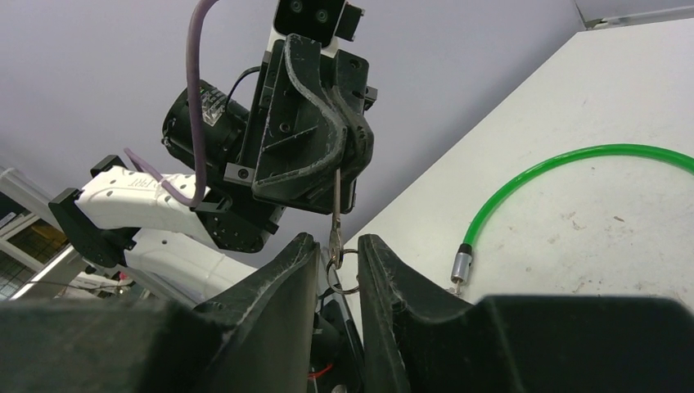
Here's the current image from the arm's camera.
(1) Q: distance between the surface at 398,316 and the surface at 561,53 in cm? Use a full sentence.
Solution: The straight-line distance between the surface at 398,316 and the surface at 561,53 is 84 cm.
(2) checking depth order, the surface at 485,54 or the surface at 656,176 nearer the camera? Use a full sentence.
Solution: For the surface at 485,54 versus the surface at 656,176, closer to the camera is the surface at 656,176.
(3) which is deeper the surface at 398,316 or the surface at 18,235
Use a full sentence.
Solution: Depth comparison of the surface at 398,316 and the surface at 18,235: the farther is the surface at 18,235.
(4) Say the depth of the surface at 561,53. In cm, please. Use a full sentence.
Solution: Seen from the camera, the surface at 561,53 lies at a depth of 72 cm.
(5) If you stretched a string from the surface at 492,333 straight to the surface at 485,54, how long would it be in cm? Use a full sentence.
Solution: The surface at 492,333 and the surface at 485,54 are 83 cm apart.
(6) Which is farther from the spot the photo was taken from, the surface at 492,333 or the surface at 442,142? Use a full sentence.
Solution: Checking the surface at 492,333 against the surface at 442,142, the farther from the camera turns out to be the surface at 442,142.
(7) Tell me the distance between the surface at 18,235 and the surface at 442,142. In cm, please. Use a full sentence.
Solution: The segment joining the surface at 18,235 and the surface at 442,142 has a length of 284 cm.
